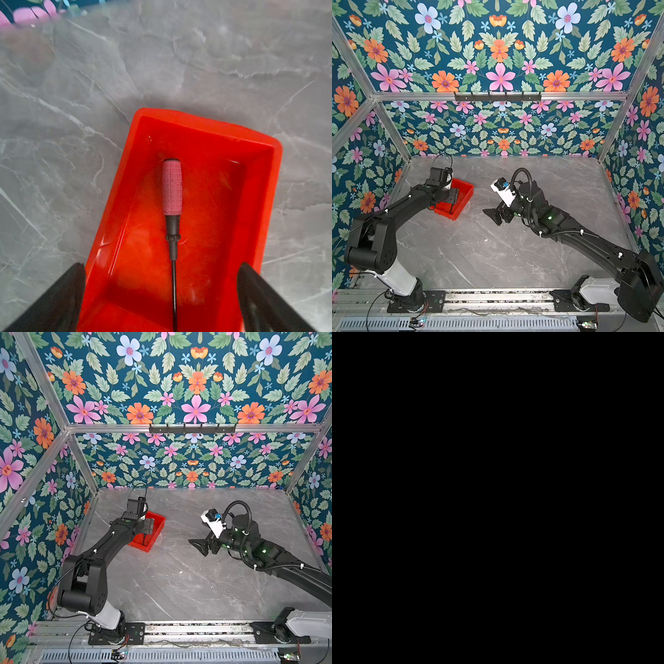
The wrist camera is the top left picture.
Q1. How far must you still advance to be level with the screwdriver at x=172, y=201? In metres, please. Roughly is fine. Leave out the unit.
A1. 0.09

